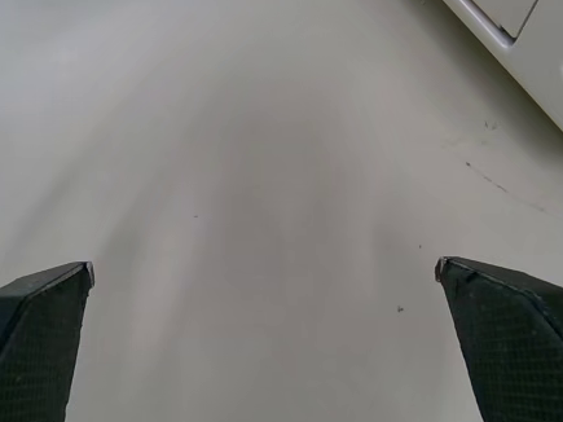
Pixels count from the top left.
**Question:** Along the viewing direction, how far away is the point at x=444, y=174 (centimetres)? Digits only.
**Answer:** 17.1

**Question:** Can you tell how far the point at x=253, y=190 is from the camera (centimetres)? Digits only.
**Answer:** 16.1

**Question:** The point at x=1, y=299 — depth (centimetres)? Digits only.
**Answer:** 7.0

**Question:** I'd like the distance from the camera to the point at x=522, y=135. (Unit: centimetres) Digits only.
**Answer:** 18.3

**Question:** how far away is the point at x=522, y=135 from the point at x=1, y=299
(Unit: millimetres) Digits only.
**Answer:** 172

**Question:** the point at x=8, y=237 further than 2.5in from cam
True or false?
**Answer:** true

